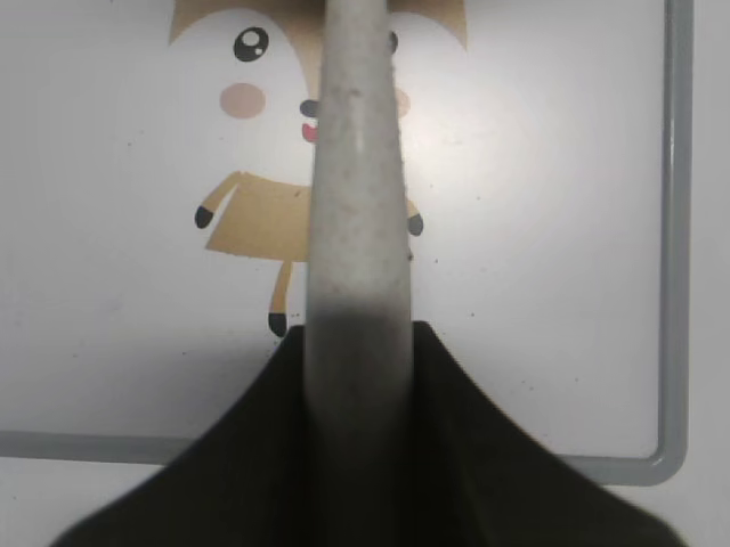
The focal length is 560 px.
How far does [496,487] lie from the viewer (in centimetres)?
6.5

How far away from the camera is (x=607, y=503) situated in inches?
2.42

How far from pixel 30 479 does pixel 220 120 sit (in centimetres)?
12.7

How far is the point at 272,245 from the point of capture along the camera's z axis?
16.8cm

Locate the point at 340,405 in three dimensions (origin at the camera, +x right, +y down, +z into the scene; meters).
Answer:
(-0.004, 0.024, 0.089)

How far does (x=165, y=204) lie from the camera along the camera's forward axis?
0.17m

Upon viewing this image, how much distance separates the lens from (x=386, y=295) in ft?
0.30

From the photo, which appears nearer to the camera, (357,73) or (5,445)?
(357,73)

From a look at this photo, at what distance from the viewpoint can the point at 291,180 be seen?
0.17 metres

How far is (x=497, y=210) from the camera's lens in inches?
6.49

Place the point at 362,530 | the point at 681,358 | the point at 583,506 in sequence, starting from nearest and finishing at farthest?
the point at 583,506 → the point at 362,530 → the point at 681,358

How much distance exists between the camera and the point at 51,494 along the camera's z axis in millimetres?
176

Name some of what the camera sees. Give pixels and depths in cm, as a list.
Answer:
- board [676, 227]: 16.3 cm
- handle [359, 171]: 9.1 cm

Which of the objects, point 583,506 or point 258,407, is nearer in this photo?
point 583,506

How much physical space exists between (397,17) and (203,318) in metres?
0.11

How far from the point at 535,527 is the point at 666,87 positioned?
14.9cm

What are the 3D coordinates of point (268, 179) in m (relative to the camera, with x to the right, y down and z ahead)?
(-0.030, -0.022, 0.169)

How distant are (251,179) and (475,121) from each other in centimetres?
6.9
